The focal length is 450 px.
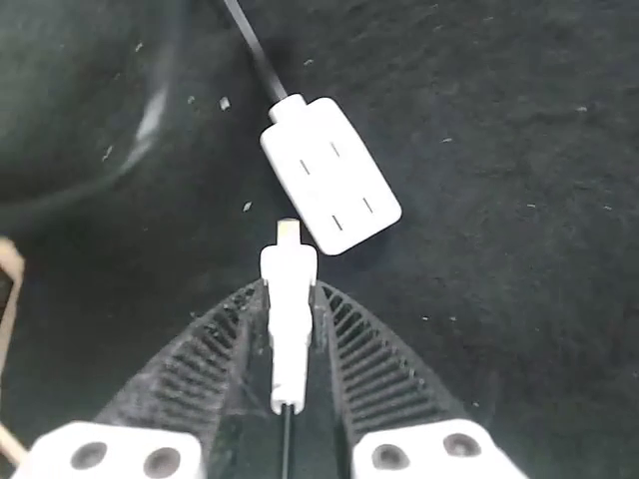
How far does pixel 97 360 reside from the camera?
0.170 metres

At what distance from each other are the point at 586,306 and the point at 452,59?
0.103 m

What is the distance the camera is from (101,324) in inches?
6.66

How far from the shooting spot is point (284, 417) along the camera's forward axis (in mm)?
110

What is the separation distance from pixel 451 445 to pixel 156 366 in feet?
0.189

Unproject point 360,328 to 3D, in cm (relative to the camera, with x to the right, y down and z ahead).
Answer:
(1.1, 2.3, 10.6)

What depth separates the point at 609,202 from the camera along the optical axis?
0.167 meters

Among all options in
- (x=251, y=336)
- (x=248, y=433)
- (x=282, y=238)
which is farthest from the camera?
(x=248, y=433)

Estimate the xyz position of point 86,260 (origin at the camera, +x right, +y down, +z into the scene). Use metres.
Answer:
(-0.084, 0.011, 0.168)

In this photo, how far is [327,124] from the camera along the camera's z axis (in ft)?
0.495

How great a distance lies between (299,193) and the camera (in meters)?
0.151

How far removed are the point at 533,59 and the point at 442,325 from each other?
0.103m

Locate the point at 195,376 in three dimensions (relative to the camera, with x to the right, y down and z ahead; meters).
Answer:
(-0.023, 0.028, 0.089)

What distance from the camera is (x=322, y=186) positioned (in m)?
0.150

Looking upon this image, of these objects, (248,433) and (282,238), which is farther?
(248,433)

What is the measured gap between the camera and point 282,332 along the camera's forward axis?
118 millimetres

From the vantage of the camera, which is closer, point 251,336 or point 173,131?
point 251,336

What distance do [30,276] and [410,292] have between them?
141 millimetres

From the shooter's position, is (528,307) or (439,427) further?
(528,307)

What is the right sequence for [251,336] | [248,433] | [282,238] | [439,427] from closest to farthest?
1. [439,427]
2. [251,336]
3. [282,238]
4. [248,433]

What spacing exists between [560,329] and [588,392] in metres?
0.026

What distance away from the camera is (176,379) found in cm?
8.8

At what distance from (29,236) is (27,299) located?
2.4 cm
